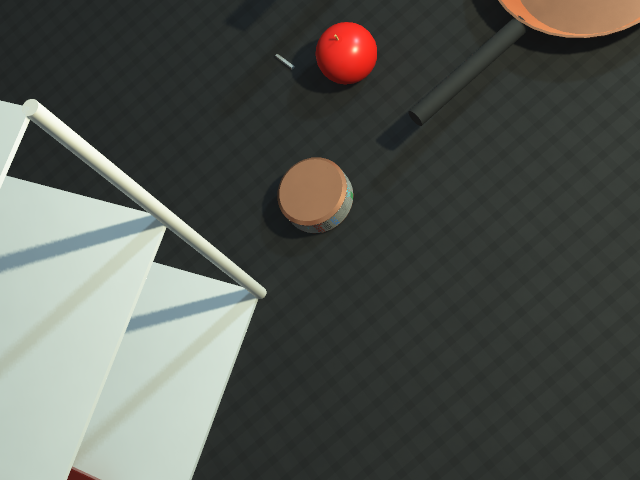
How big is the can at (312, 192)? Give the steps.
Real span ≈ 8.7 cm
Edges: (289, 169), (341, 220)
Apparent span = √((341 - 289)² + (220 - 169)²) = 73 px
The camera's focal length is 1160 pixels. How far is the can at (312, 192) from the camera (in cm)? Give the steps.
Depth = focal length · real span / apparent span = 1160 · 8.7 / 73 = 138.2 cm
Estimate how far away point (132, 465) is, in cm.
132.8
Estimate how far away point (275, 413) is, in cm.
130.1
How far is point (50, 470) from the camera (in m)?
1.077
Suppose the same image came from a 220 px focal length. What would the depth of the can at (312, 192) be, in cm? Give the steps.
Depth = focal length · real span / apparent span = 220 · 8.7 / 73 = 26.2 cm
